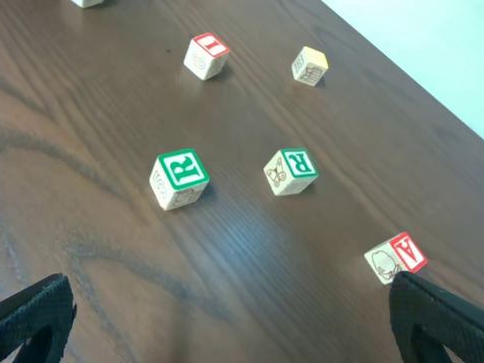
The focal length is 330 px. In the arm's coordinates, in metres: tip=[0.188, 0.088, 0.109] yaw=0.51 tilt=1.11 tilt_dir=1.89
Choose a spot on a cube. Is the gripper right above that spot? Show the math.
Cube: at (397, 257)
Where the gripper would land: (148, 359)
Offset right in the image ≈ 0.183 m
Offset up in the image ≈ 0.080 m
Image right, in the arm's axes = (cos(yaw), sin(yaw)) = (cos(0.51), sin(0.51)) = (0.873, 0.488)
Image up, in the arm's axes = (-sin(yaw), cos(yaw)) = (-0.488, 0.873)
Move = offset right × image right + offset up × image up = 0.183 × (0.873, 0.488) + 0.080 × (-0.488, 0.873) = (0.121, 0.159) m
Target = tip + move = (0.188, 0.088) + (0.121, 0.159) = (0.309, 0.247) m
Length of the move = √(0.121² + 0.159²) = 0.200 m
Lined up (within 0.02 m)? 0.200 ≥ 0.02, so no
